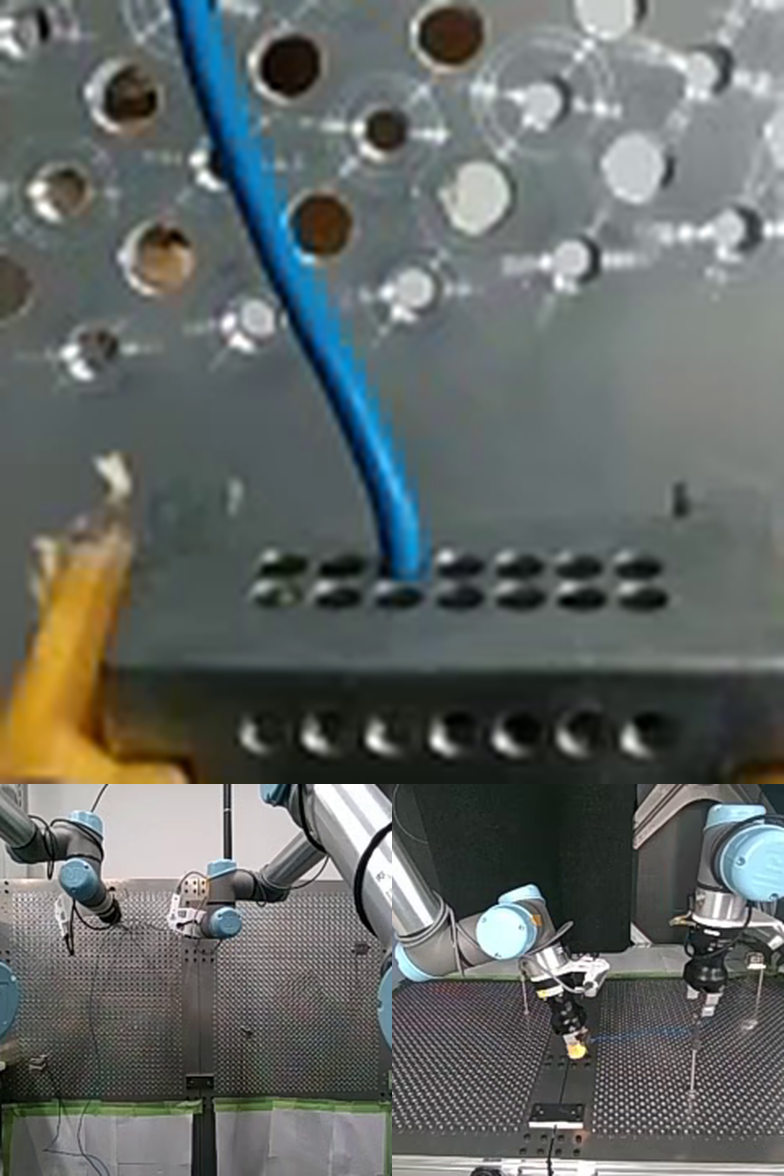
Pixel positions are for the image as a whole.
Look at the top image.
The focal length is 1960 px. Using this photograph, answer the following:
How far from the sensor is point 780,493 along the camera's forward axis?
24.3 cm

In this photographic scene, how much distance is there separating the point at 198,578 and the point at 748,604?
0.114 feet

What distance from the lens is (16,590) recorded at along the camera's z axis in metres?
0.244

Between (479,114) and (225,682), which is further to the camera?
(479,114)

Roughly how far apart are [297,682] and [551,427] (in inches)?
5.05

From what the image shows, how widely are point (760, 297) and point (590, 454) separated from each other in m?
0.028

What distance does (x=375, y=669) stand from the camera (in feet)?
0.382

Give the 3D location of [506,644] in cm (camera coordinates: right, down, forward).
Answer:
(0.7, 1.5, 11.8)

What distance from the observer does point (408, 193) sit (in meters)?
0.239

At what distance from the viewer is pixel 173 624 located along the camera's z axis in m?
0.121

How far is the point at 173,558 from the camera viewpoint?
129 mm

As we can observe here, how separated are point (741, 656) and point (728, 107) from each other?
0.435ft

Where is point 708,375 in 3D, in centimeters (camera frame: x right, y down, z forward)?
(3.9, -0.2, 24.1)

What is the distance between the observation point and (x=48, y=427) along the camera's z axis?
0.794ft

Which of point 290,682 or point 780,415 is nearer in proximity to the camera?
point 290,682

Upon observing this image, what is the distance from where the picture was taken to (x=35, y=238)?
0.785 ft

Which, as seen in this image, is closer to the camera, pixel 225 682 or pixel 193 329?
pixel 225 682
